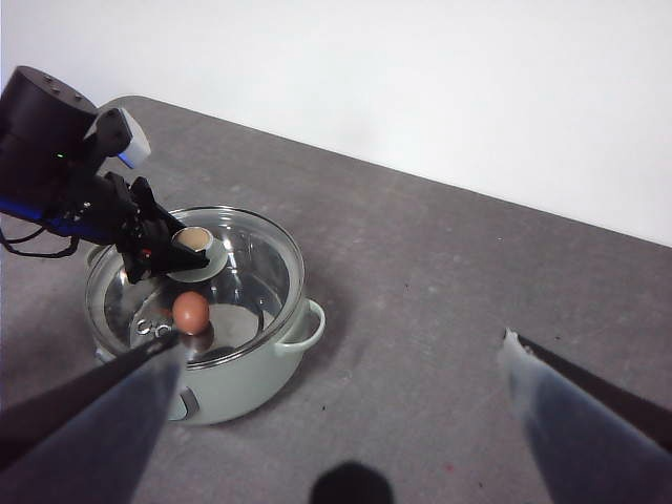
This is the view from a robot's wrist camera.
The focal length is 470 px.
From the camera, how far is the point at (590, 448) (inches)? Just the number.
3.7

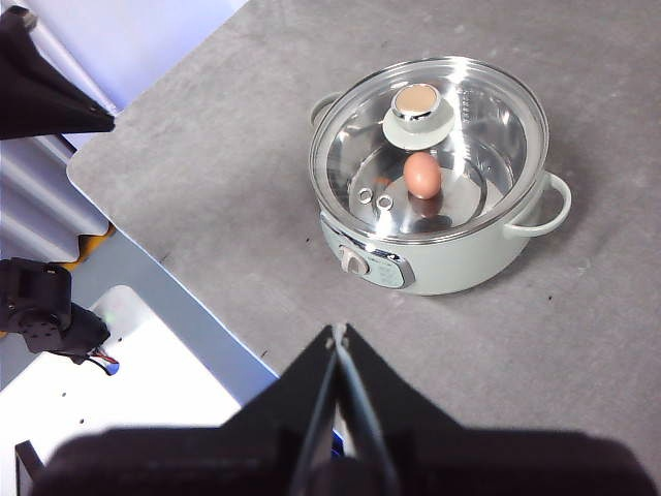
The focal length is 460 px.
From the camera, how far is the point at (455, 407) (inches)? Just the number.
18.5

